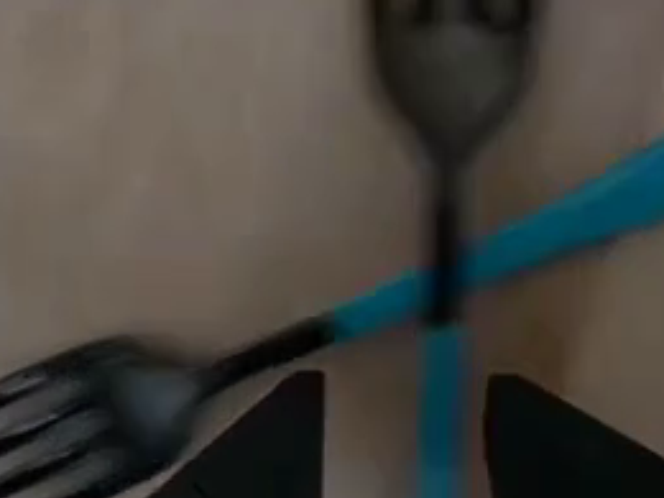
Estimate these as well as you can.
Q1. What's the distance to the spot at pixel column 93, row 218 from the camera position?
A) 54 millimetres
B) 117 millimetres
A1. B

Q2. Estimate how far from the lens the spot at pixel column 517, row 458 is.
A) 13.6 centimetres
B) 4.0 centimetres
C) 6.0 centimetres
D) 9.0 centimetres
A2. D

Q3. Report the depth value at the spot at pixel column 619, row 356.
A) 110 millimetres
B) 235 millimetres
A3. A

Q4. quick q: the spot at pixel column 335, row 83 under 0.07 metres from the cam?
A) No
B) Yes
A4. A

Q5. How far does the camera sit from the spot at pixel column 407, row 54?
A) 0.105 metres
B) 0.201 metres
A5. A

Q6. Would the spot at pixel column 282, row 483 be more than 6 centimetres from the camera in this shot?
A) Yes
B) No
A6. A

